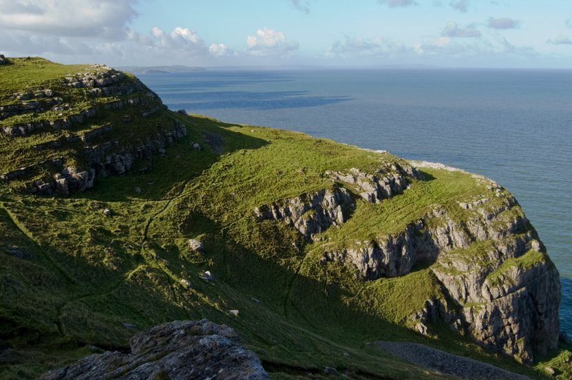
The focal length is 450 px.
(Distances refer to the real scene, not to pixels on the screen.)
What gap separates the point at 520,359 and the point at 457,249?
19527 mm

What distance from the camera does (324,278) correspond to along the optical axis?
7390 centimetres

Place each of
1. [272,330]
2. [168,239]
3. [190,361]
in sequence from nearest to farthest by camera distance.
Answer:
[190,361], [272,330], [168,239]

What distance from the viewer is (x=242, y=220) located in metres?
78.4

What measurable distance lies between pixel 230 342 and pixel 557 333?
76.3 metres

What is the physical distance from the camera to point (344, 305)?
7106cm

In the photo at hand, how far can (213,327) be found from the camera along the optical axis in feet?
69.5

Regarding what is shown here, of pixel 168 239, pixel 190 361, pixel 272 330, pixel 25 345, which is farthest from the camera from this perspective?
pixel 168 239

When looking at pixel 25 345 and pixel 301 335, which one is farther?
pixel 301 335

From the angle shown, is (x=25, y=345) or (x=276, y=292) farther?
(x=276, y=292)

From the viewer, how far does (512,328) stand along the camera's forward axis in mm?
72065

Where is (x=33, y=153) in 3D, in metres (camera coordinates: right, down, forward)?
(-40.58, -5.86, 74.91)

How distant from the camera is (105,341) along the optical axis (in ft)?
124

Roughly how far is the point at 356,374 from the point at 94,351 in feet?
83.6

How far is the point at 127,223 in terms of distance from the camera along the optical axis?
69557mm

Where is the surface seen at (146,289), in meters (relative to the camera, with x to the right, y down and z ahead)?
(-16.14, 11.52, 53.41)

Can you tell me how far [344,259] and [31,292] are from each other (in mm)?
46961

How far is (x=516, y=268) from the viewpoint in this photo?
238 feet

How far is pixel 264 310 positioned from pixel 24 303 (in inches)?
1164

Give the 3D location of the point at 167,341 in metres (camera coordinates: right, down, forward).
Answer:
(-5.14, 6.59, 20.05)

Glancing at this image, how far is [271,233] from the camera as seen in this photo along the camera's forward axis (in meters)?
78.3

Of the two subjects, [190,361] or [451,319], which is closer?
[190,361]

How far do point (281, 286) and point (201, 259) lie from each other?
13329 mm
